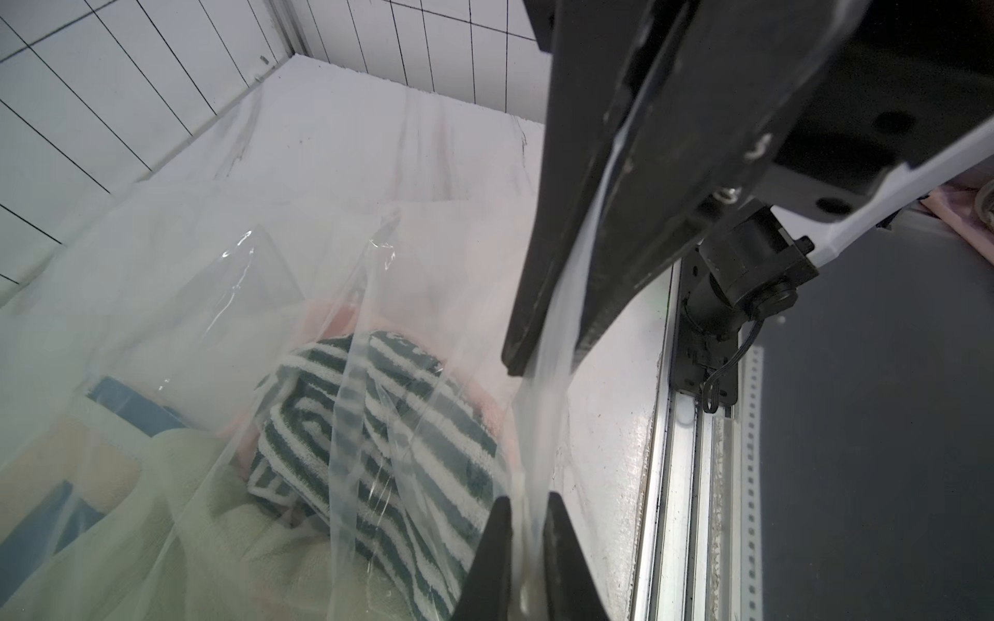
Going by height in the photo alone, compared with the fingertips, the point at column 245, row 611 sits lower.
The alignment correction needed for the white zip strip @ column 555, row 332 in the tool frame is 0.4 inches right and 2.0 inches up.
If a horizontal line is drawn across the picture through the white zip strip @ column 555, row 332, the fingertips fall below it.
